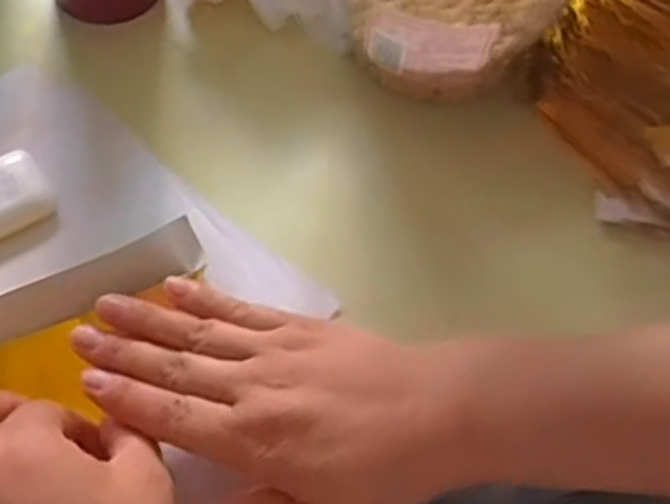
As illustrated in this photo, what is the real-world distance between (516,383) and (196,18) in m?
0.311

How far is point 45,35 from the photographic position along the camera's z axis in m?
0.524

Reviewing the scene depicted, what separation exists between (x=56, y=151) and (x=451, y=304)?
22.8 cm

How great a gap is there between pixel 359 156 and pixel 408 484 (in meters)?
0.194

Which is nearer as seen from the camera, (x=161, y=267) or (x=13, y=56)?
(x=161, y=267)

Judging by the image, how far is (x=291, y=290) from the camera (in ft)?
1.473

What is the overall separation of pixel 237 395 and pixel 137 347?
0.051 m

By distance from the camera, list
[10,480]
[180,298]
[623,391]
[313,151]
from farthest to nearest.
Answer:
1. [313,151]
2. [180,298]
3. [623,391]
4. [10,480]

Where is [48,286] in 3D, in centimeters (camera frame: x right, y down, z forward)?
(-14.1, 1.7, 42.8)

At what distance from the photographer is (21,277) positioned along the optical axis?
42.8 cm

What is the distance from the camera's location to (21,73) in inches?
20.02

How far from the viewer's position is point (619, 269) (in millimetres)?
472

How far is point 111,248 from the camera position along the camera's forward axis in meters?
0.438

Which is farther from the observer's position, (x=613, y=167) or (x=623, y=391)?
(x=613, y=167)

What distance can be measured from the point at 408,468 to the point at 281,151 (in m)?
0.195

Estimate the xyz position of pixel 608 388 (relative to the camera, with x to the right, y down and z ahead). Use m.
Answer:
(0.105, 0.052, 0.357)

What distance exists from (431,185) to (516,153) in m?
0.054

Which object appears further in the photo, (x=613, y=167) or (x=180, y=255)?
(x=613, y=167)

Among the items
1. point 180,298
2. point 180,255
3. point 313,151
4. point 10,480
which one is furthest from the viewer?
point 313,151

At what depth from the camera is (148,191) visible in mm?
463

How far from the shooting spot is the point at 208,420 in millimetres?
366

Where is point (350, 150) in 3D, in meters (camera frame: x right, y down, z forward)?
(0.008, -0.057, 0.490)

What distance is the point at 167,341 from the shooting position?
387 millimetres
